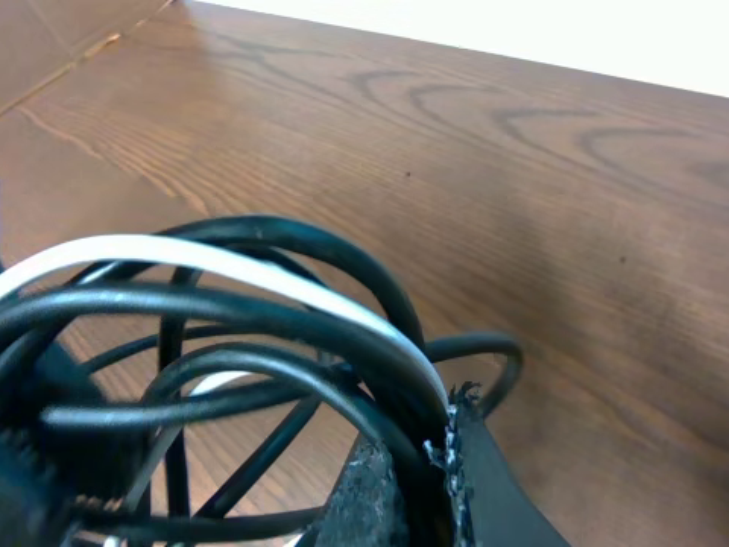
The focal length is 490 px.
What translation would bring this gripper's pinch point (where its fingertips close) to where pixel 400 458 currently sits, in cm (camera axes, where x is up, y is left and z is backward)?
(0.6, 0.2, 1.8)

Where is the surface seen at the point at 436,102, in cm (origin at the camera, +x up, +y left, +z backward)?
(18.9, -8.1, -53.9)

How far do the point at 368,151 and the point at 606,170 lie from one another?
0.773 ft

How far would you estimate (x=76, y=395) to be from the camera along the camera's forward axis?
8.4cm

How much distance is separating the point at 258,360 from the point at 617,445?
0.285m

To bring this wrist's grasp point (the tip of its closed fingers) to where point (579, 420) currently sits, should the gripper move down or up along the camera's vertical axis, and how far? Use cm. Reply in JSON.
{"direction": "down", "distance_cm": 6.0}

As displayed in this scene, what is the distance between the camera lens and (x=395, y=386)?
8.5 cm

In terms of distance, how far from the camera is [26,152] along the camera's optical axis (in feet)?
2.300

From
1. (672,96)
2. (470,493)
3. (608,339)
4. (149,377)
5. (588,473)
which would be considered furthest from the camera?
(672,96)

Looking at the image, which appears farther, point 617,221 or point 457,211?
point 457,211

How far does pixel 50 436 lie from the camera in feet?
0.266

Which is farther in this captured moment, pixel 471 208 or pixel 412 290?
pixel 471 208

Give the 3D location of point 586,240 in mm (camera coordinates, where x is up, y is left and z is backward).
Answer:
(26, -180, -383)

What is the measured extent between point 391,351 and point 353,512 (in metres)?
0.028

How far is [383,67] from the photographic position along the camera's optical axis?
60.7 cm

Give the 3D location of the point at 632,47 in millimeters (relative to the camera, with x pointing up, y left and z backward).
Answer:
(222, -263, -458)

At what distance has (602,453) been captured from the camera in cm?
29.1

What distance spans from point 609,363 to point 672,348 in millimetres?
43

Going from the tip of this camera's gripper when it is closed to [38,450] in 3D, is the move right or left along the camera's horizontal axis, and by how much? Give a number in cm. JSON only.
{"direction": "left", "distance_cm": 5.6}

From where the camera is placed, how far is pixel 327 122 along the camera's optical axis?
56.9cm

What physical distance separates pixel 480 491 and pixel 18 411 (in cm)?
7.0

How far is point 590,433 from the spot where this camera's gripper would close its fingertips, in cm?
25.5

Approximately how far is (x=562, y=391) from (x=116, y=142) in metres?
0.617

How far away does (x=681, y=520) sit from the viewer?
0.852 feet

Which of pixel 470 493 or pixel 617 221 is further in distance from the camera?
pixel 617 221

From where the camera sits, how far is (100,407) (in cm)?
8.2

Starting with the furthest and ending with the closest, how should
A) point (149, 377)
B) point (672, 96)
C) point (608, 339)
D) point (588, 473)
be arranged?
point (672, 96) > point (149, 377) > point (608, 339) > point (588, 473)
